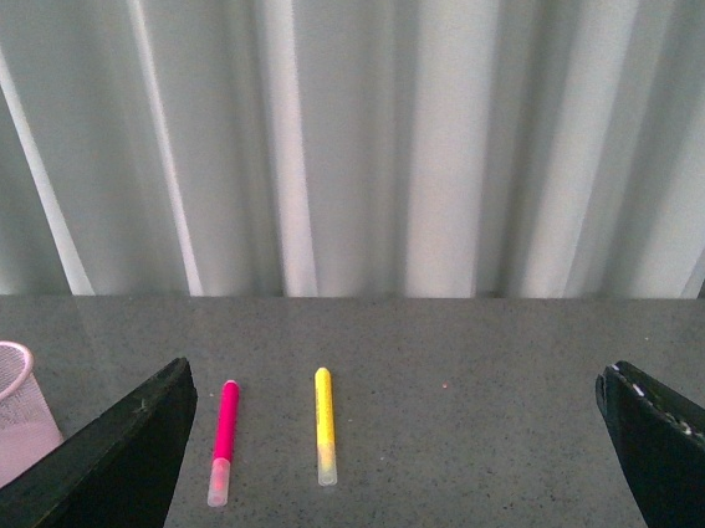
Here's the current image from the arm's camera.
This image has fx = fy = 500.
Distance of the yellow marker from the lens in cm? Reply in plain English. By my estimate, the yellow marker is 43.5 cm from the camera.
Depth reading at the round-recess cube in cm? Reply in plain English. No round-recess cube in view, so I can't say.
